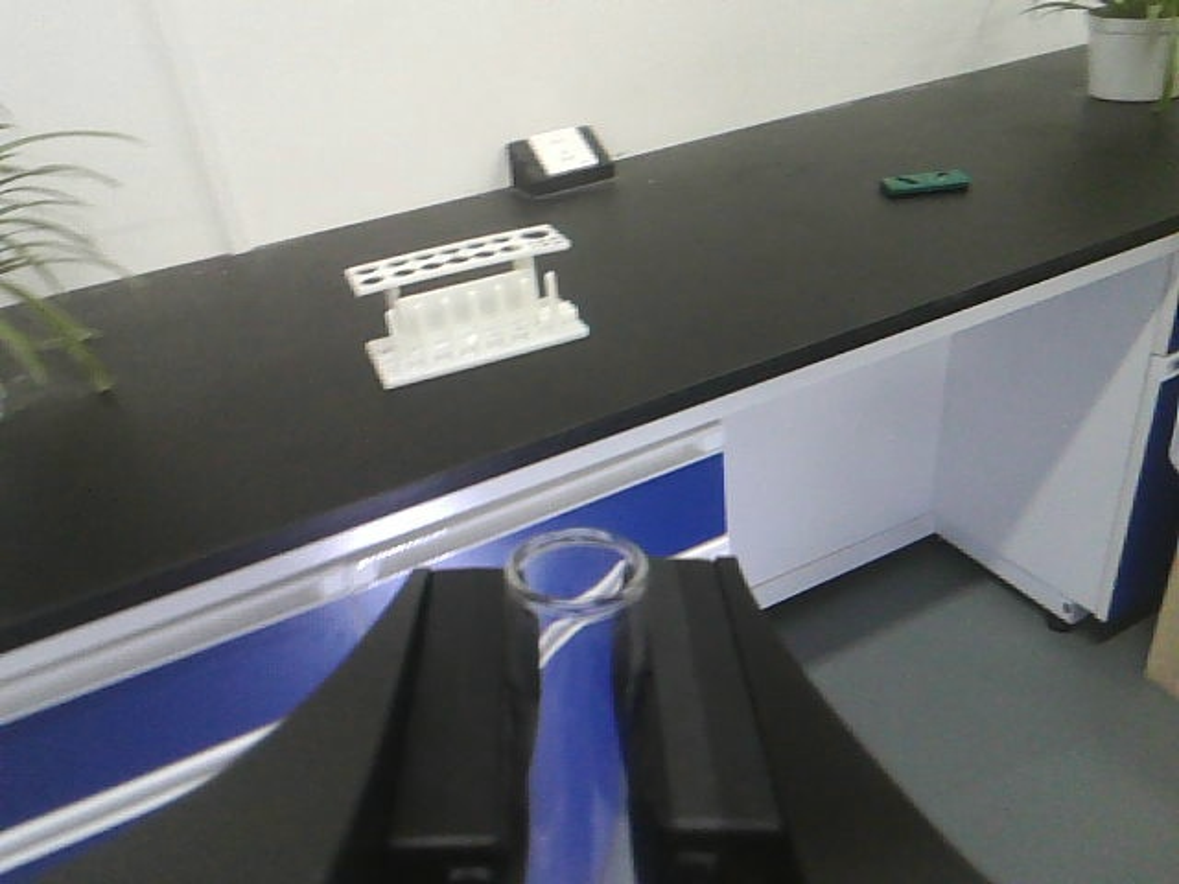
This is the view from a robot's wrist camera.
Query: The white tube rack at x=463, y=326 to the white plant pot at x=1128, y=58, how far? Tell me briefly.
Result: Approximately 1.210 m.
